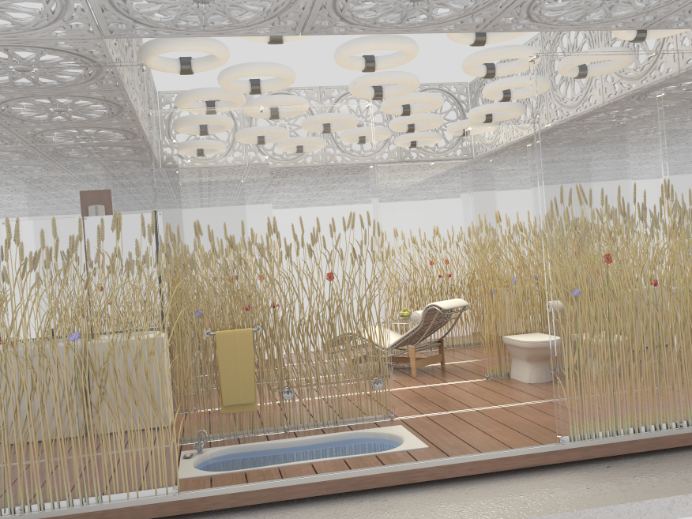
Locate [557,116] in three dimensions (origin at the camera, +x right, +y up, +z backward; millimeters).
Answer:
(1406, 952, -4694)

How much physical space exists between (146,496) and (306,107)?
3.14 meters

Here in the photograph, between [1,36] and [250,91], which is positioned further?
[250,91]

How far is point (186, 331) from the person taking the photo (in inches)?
213

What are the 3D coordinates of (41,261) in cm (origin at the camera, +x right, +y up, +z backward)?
(-177, -1, -404)

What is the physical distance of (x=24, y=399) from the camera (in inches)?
158

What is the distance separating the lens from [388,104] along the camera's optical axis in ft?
25.6

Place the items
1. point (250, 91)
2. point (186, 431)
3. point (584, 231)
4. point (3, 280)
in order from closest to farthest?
point (3, 280), point (584, 231), point (186, 431), point (250, 91)

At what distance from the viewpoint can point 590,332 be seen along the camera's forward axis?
15.5 feet

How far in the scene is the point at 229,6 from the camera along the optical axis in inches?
154

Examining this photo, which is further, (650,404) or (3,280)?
(650,404)

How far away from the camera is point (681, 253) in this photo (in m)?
4.86

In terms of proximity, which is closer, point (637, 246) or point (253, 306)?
point (637, 246)

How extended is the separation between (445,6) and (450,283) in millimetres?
5954

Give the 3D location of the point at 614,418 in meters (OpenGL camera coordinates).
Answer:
(1.81, -1.07, -4.74)

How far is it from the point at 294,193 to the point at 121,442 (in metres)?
2.37

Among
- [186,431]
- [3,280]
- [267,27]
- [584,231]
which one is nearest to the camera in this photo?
[3,280]

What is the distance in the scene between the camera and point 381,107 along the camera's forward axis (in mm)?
7970

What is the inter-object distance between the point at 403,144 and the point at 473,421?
596 cm

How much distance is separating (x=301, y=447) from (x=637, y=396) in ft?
7.90

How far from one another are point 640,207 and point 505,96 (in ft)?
11.2

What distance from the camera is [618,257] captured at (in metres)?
4.77

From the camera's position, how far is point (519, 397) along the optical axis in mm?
6248
